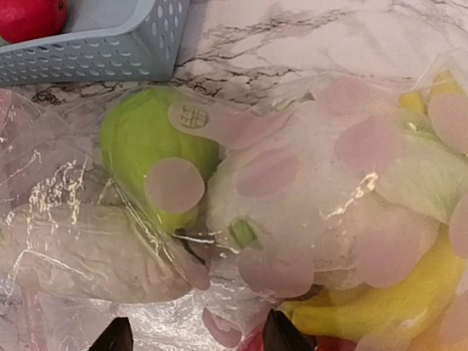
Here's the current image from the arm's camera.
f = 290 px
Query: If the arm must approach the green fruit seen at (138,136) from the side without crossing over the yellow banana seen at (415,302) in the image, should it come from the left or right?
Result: Left
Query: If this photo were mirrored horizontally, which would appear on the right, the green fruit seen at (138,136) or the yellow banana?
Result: The green fruit
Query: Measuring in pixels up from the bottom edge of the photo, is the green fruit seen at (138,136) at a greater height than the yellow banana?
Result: Yes
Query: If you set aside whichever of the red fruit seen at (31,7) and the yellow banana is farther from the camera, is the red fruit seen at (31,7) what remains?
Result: No
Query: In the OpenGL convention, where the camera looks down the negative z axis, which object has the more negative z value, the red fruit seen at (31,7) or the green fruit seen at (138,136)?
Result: The red fruit
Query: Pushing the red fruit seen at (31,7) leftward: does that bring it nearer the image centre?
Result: No
